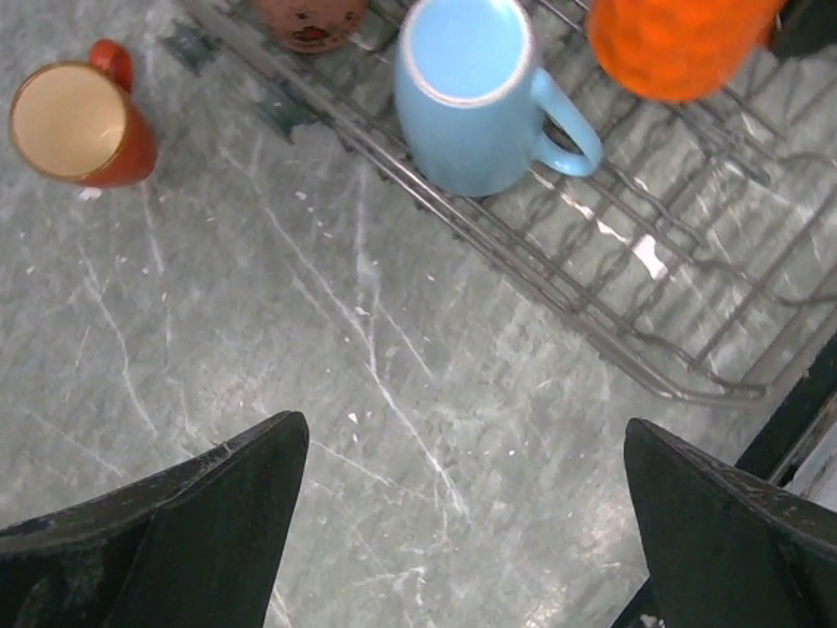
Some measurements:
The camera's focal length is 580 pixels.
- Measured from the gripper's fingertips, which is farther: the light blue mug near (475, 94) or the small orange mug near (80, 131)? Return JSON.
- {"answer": "small orange mug"}
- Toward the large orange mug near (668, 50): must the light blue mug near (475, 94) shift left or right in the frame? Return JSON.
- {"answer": "right"}
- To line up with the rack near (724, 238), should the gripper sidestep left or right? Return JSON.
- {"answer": "right"}
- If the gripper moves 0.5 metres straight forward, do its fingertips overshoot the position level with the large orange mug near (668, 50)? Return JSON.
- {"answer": true}
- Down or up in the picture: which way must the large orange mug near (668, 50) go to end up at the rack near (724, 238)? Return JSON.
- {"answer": "down"}
